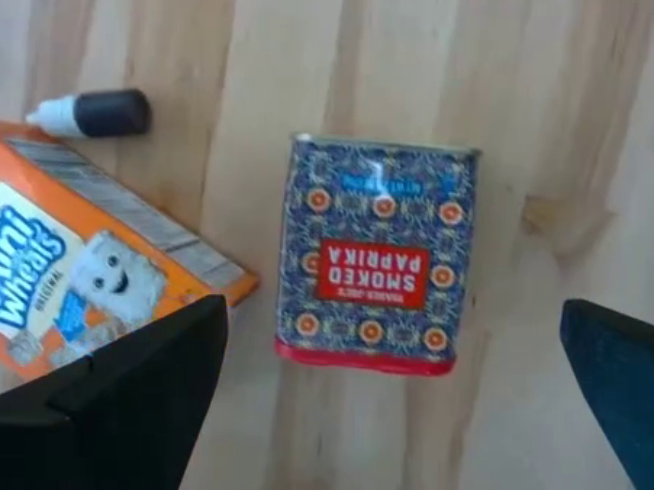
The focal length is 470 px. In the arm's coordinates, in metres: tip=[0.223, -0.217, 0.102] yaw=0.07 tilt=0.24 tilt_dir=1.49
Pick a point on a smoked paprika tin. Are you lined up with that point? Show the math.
Smoked paprika tin: pixel (380, 196)
Going straight down, the gripper lands at: (378, 274)
Error right in the picture ≈ 0.001 m
Error up in the picture ≈ 0.027 m
Picture right, in the arm's axes = (cos(yaw), sin(yaw)) = (cos(0.07), sin(0.07)) = (0.998, 0.070)
Picture up, in the arm's axes = (-sin(yaw), cos(yaw)) = (-0.070, 0.998)
Move = error right × picture right + error up × picture up = 0.001 × (0.998, 0.070) + 0.027 × (-0.070, 0.998) = (-0.001, 0.027) m
New position = tip + move = (0.223, -0.217) + (-0.001, 0.027) = (0.222, -0.190) m
Length of the move = √((-0.001)² + 0.027²) = 0.027 m
Lined up (within 0.02 m)? 0.027 ≥ 0.02, so no
